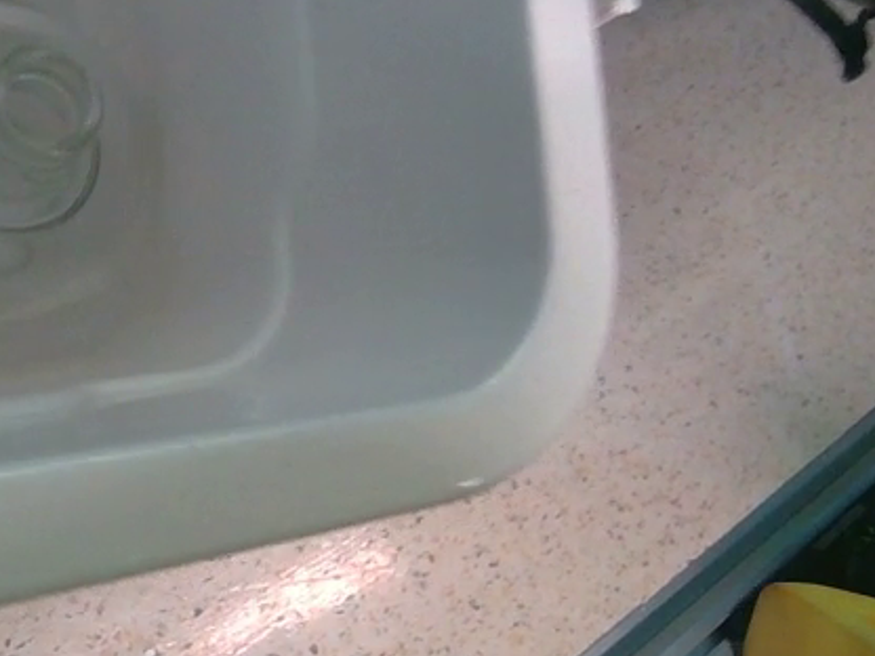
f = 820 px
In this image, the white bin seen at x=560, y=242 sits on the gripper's right.
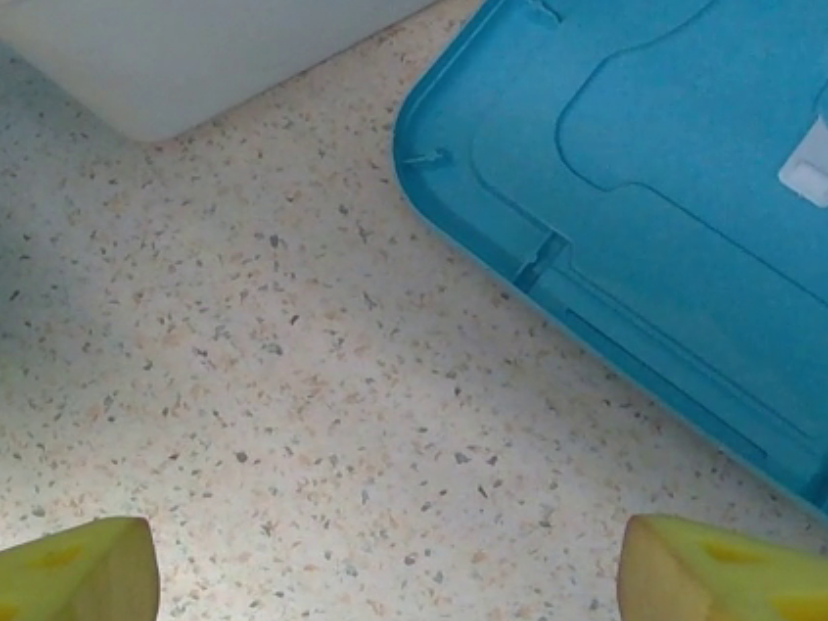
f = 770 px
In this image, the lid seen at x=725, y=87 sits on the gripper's right.
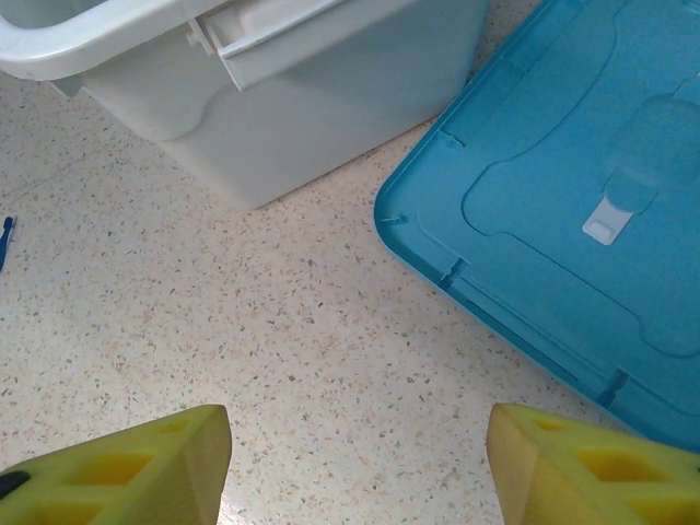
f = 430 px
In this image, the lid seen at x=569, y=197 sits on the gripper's right.
